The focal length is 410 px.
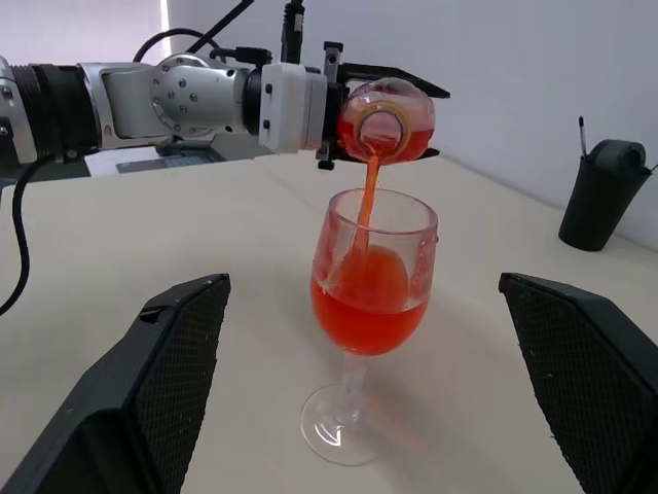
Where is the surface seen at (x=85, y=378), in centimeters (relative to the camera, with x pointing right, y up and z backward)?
(-3.7, -2.0, -6.2)

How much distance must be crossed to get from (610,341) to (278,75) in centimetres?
23.2

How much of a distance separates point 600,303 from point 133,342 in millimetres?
86

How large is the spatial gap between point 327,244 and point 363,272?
26mm

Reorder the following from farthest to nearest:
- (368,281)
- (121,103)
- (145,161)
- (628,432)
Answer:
(145,161) → (121,103) → (368,281) → (628,432)

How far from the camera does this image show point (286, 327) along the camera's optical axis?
1.270 ft

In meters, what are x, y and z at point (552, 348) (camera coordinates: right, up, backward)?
(0.047, -0.021, -0.082)

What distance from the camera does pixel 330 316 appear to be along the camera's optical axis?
23.2 cm

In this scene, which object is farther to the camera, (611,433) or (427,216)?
(427,216)

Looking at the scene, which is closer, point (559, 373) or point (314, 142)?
point (559, 373)

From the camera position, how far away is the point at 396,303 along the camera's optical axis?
0.22m

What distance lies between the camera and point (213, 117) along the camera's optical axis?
0.30 meters

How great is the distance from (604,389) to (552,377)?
15 millimetres

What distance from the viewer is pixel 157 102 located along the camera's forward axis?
301 mm

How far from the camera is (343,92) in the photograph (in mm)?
273

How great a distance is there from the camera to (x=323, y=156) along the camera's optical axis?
0.953ft

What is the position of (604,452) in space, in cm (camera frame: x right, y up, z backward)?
(4.7, -3.4, -6.7)

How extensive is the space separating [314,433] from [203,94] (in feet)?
0.85

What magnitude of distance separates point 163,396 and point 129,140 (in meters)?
0.29

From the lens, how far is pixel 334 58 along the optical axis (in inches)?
11.28

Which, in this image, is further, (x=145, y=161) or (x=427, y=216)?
(x=145, y=161)

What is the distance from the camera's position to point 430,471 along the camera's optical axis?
0.903ft

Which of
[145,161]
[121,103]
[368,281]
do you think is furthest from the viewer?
[145,161]
